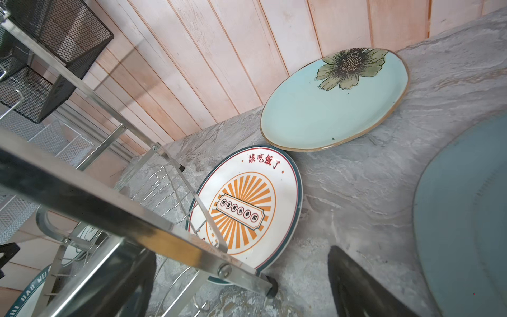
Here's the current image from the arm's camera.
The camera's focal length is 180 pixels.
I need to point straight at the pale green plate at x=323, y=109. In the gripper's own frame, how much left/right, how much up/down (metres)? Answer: 0.132 m right, 0.023 m up
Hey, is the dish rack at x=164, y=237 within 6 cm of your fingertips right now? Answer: Yes
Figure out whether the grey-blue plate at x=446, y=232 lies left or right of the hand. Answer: Right
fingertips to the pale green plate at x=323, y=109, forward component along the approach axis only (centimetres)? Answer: Roughly 21.6 cm
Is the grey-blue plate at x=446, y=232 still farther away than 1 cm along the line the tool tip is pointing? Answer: Yes
